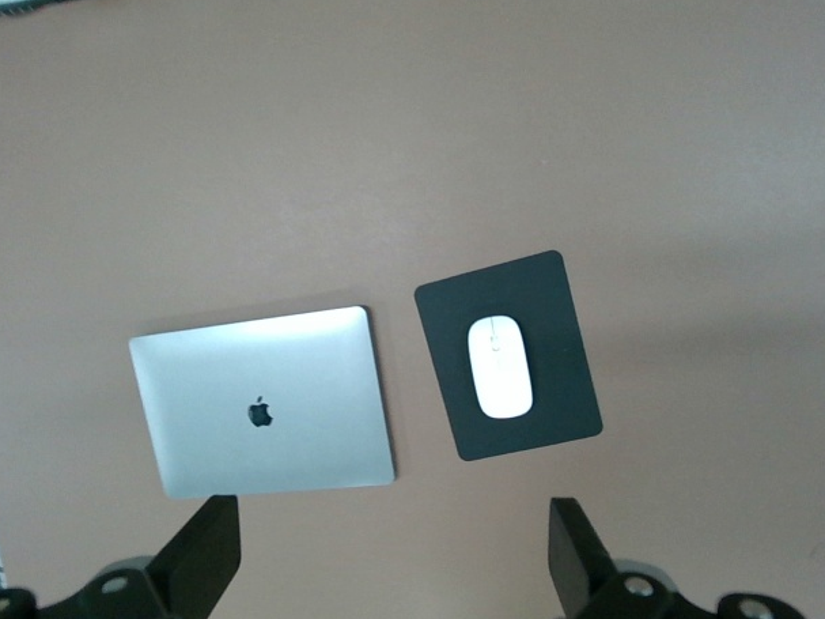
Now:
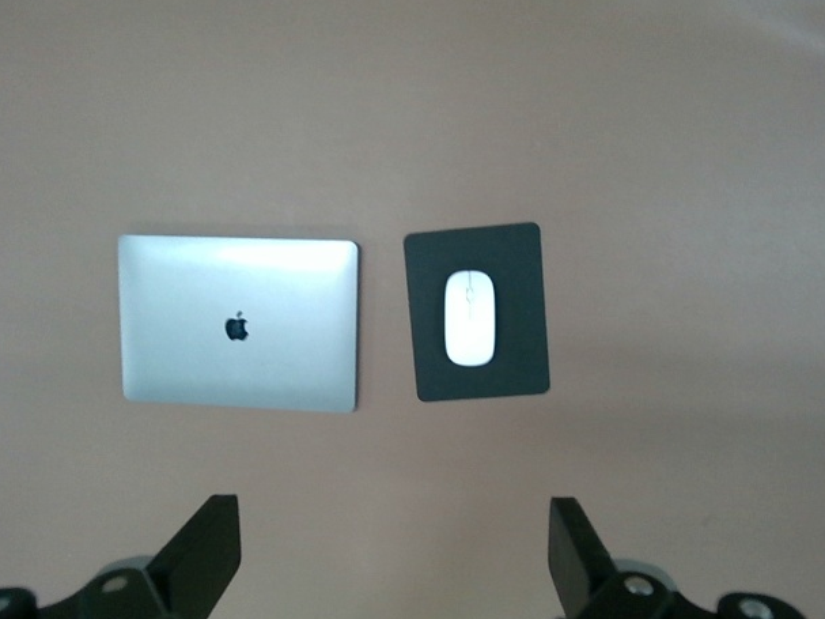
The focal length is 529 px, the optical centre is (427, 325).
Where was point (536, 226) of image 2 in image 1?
[557, 254]
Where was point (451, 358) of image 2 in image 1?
[488, 412]
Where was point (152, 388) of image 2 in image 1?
[191, 484]
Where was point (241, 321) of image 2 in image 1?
[262, 406]
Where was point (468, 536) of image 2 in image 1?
[539, 595]
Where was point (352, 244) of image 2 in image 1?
[360, 308]
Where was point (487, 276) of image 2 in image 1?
[511, 319]
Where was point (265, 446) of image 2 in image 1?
[312, 527]
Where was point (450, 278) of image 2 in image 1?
[471, 327]
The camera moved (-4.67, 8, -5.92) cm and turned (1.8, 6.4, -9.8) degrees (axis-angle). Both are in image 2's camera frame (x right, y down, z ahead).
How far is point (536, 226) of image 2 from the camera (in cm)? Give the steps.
In image 1: (557, 254)
Lens distortion: small
Without the rotation = (557, 254) rotated by (-1.8, -6.4, 9.8) degrees = (504, 290)
Shift in y = 290 - 226 = 64 px
Pixels from centre = 290 - 325 = -35 px
Depth = (focal length * move down - pixels from centre * move ahead) / shift = (529 * 8 - (-35) * (-5.92)) / 64 = (4232 - 207.2) / 64 = 4024.8 / 64 = 62.9 cm
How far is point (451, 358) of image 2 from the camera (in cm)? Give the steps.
In image 1: (488, 412)
Lens distortion: small
Without the rotation = (488, 412) rotated by (-1.8, -6.4, 9.8) degrees = (412, 433)
Shift in y = 433 - 358 = 75 px
Pixels from centre = 433 - 325 = 108 px
Depth = (focal length * move down - pixels from centre * move ahead) / shift = (529 * 8 - 108 * (-5.92)) / 75 = (4232 - (-639.36)) / 75 = 4871.36 / 75 = 65.0 cm
